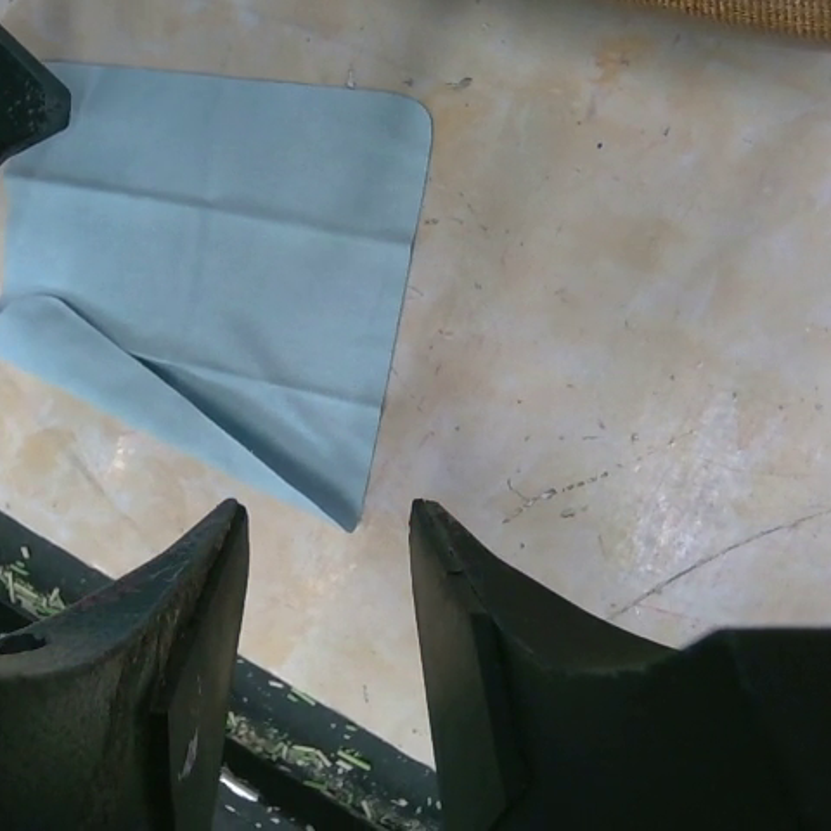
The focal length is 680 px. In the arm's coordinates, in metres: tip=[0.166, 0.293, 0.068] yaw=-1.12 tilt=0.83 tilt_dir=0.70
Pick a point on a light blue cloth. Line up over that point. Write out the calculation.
Light blue cloth: at (213, 232)
Going straight down, the gripper lands at: (383, 475)
Gap right in the picture ≈ -0.054 m
Gap up in the picture ≈ 0.073 m
Picture right, in the arm's axes = (cos(yaw), sin(yaw)) = (cos(-1.12), sin(-1.12)) = (0.436, -0.900)
Picture up, in the arm's axes = (-sin(yaw), cos(yaw)) = (0.900, 0.436)
Move = gap right × picture right + gap up × picture up = -0.054 × (0.436, -0.900) + 0.073 × (0.900, 0.436) = (0.042, 0.080) m
New position = tip + move = (0.166, 0.293) + (0.042, 0.080) = (0.208, 0.373) m
Distance to move = √(0.042² + 0.080²) = 0.090 m
Already lined up (within 0.02 m)? 0.090 ≥ 0.02, so no
